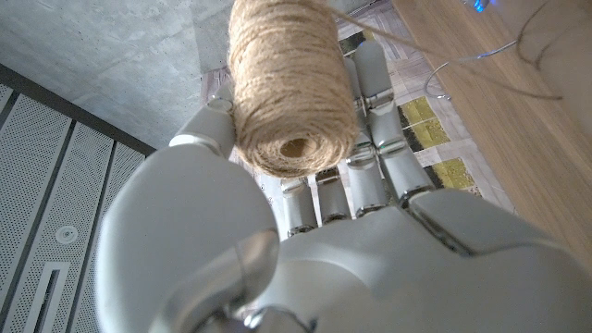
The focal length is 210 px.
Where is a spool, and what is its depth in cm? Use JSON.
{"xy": [292, 111], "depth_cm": 8.1}
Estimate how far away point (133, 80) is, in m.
1.009
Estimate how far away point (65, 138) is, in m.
0.984
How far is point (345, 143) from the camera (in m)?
0.095
